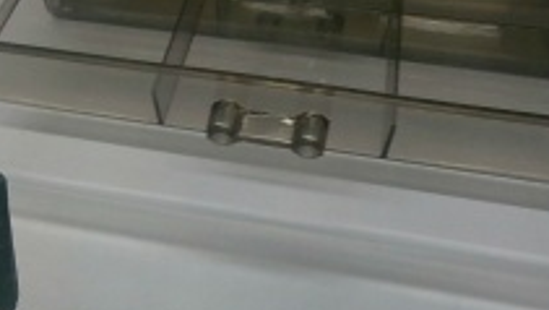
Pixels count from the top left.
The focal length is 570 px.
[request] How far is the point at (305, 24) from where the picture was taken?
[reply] It's about 23.0 centimeters away.
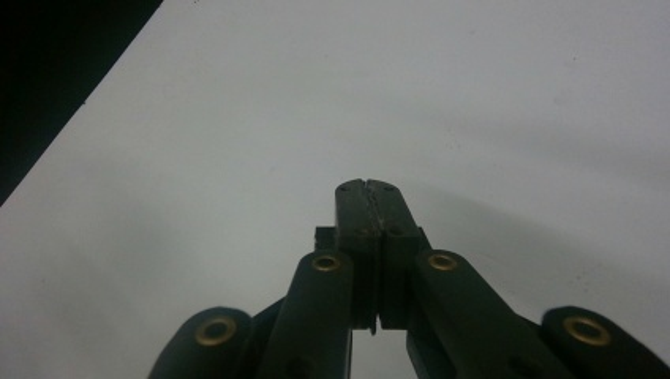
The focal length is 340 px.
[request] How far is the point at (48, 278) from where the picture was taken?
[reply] It's about 24.4 centimeters away.
